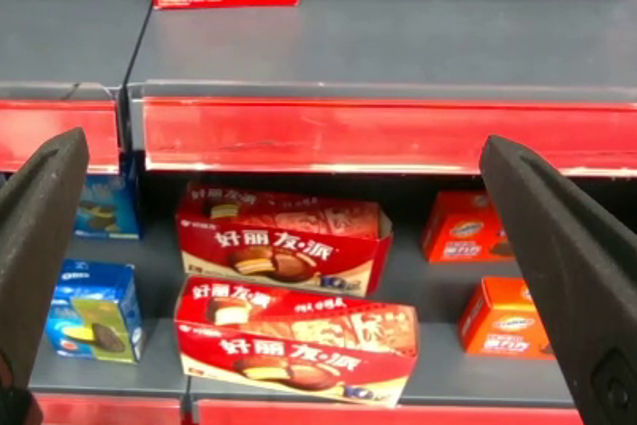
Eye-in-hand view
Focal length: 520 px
Query: Next: overall length of the glossy cracker box at (265, 336). Use centimetres. Digits only.
Result: 23.1
Query: distance camera the glossy cracker box at (265, 336)
Use centimetres. Digits only.
Result: 49.5
